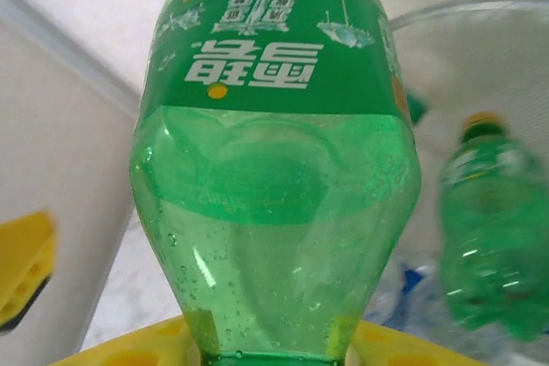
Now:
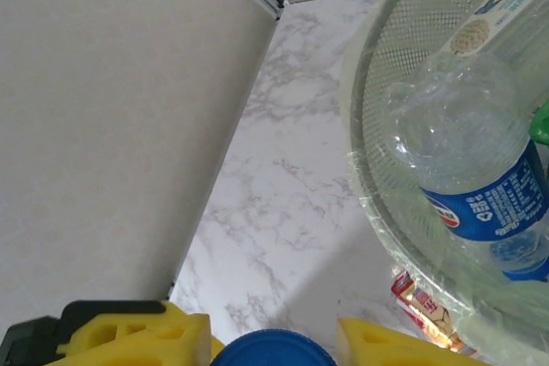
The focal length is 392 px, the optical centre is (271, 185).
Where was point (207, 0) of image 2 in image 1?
[90, 119]
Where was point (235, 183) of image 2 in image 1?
[122, 300]
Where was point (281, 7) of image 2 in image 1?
hidden
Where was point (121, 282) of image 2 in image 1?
out of view
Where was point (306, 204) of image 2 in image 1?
hidden
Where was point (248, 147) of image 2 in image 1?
[135, 261]
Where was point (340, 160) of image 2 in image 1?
hidden
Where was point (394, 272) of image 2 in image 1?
out of view
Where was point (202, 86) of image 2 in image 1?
[83, 200]
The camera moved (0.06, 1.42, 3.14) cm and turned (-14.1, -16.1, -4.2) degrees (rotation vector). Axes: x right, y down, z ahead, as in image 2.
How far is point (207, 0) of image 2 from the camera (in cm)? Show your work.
In image 1: (90, 119)
Lens distortion: small
With the camera's turn undone = (90, 119) rotated by (14.1, 16.1, 4.2) degrees = (212, 14)
Shift in y = 14 - 0 = 14 px
Pixels from centre = 14 - 185 = -171 px
Depth = (focal length * move down - pixels from centre * move ahead) / shift = (392 * 1.42 - (-171) * 3.14) / 14 = (556.64 - (-536.94)) / 14 = 1093.58 / 14 = 78.1 cm
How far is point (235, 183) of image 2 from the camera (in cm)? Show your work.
In image 1: (122, 300)
Lens distortion: small
With the camera's turn undone = (122, 300) rotated by (14.1, 16.1, 4.2) degrees = (238, 190)
Shift in y = 190 - 183 = 7 px, too small to triangulate
Estimated depth: about 74.6 cm
